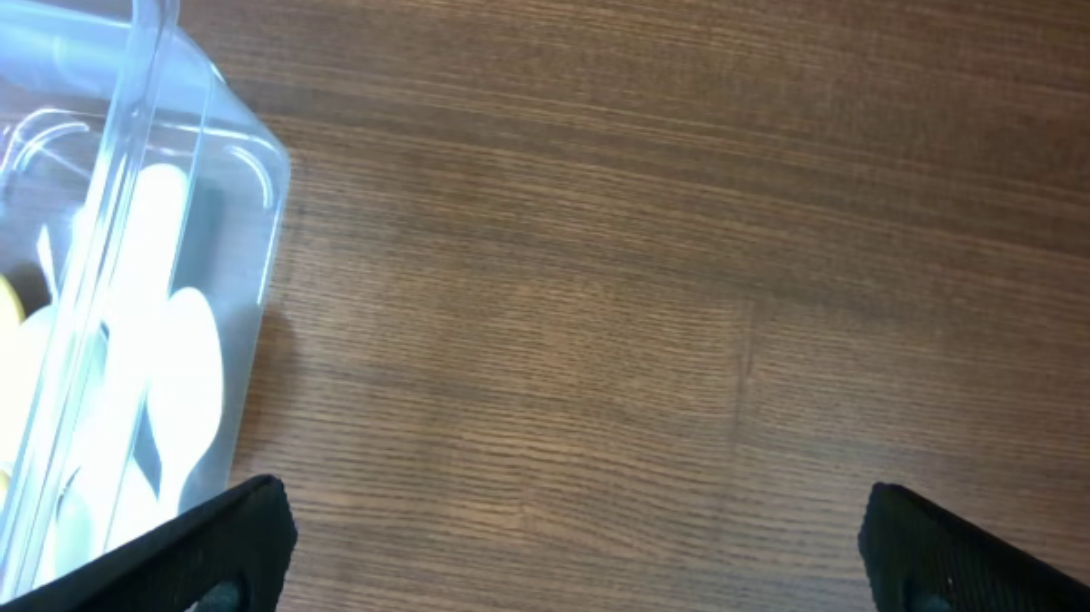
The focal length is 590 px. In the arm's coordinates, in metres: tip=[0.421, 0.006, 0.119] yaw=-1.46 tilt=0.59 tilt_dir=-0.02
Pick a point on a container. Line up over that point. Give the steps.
Container: at (86, 137)
Spot straight below the gripper: (548, 439)
Gap right in the picture: about -0.180 m
Gap up in the picture: about 0.115 m
Picture right, in the arm's axes = (cos(yaw), sin(yaw)) = (cos(-1.46), sin(-1.46)) = (0.111, -0.994)
Picture up, in the arm's axes = (-sin(yaw), cos(yaw)) = (0.994, 0.111)
Move = gap right * picture right + gap up * picture up = -0.180 * (0.111, -0.994) + 0.115 * (0.994, 0.111) = (0.094, 0.192) m
Goal = tip + move = (0.421, 0.006) + (0.094, 0.192) = (0.515, 0.198) m
Distance to move = sqrt(0.094^2 + 0.192^2) = 0.214 m
Already lined up (within 0.02 m)? 0.214 >= 0.02, so no
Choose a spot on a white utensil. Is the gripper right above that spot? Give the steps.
White utensil: at (188, 365)
Spot straight below the gripper: (548, 439)
Gap right in the picture: about -0.123 m
Gap up in the picture: about 0.026 m
Picture right, in the arm's axes = (cos(yaw), sin(yaw)) = (cos(-1.46), sin(-1.46)) = (0.111, -0.994)
Picture up, in the arm's axes = (-sin(yaw), cos(yaw)) = (0.994, 0.111)
Move = gap right * picture right + gap up * picture up = -0.123 * (0.111, -0.994) + 0.026 * (0.994, 0.111) = (0.012, 0.125) m
Goal = tip + move = (0.421, 0.006) + (0.012, 0.125) = (0.433, 0.131) m
Distance to move = sqrt(0.012^2 + 0.125^2) = 0.126 m
Lined up (within 0.02 m)? 0.126 >= 0.02, so no
